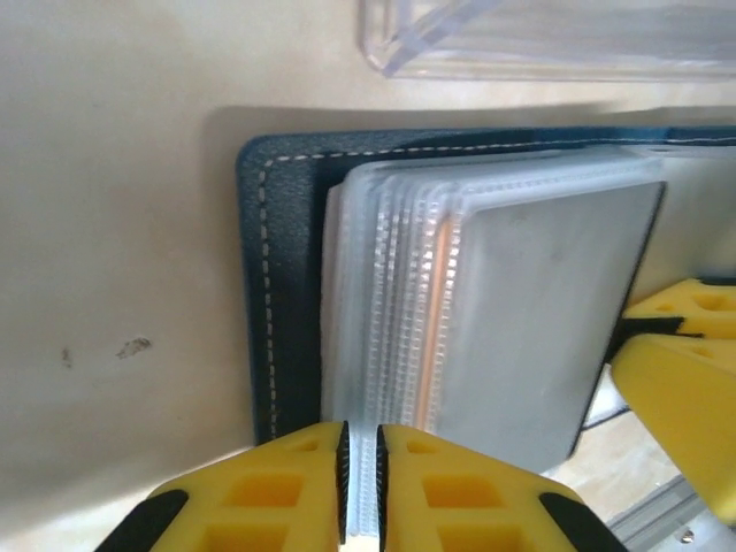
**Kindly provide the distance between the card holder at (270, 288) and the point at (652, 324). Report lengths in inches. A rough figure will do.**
Somewhere around 4 inches.

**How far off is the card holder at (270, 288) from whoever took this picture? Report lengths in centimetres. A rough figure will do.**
Looks like 8 centimetres.

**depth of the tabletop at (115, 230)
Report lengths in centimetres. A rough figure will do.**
It's about 7 centimetres away.

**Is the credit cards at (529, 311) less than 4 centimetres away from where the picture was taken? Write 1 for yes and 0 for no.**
0

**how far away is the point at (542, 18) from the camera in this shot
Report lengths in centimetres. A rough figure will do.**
The camera is 8 centimetres from the point at (542, 18).

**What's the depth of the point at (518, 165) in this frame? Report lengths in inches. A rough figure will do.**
About 3 inches.

